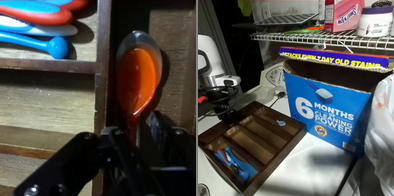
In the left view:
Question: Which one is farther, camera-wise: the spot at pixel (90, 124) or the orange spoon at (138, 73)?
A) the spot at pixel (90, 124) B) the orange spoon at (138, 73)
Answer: A) the spot at pixel (90, 124)

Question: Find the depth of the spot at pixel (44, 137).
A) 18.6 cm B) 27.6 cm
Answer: A) 18.6 cm

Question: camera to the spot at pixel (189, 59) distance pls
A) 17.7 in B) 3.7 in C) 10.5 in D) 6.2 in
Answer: D) 6.2 in

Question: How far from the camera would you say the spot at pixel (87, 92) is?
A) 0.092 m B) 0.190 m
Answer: B) 0.190 m

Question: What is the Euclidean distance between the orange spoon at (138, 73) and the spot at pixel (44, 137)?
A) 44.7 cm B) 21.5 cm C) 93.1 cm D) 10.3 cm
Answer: D) 10.3 cm

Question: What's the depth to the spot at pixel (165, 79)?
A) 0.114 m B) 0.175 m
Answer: B) 0.175 m

